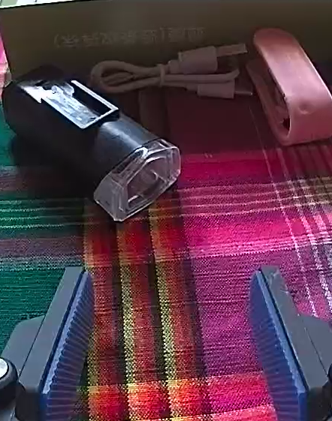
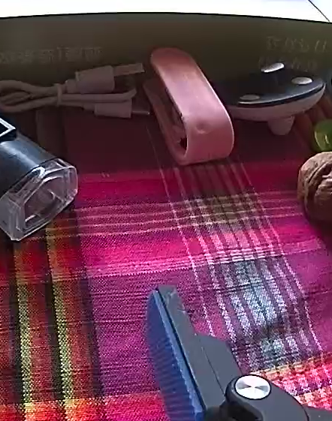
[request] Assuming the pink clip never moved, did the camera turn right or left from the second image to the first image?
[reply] Left
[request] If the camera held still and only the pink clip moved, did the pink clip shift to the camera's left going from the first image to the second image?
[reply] Yes
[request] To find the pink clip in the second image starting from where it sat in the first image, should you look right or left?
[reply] Left
